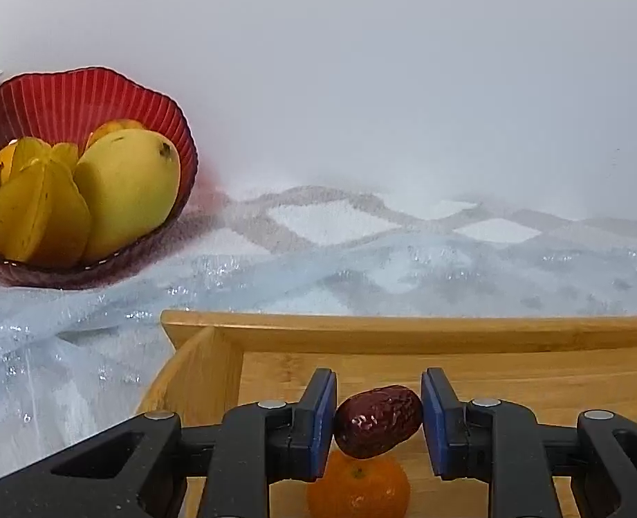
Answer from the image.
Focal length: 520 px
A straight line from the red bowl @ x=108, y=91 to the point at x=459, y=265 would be 342mm long.
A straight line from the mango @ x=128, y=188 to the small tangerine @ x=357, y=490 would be 249mm long.
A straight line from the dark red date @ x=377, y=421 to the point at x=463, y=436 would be 33mm long.
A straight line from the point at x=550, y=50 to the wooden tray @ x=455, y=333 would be 378mm long.
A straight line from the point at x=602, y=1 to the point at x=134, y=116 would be 488mm long.
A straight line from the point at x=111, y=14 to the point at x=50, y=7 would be 73mm long.
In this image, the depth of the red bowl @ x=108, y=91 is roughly 427mm.
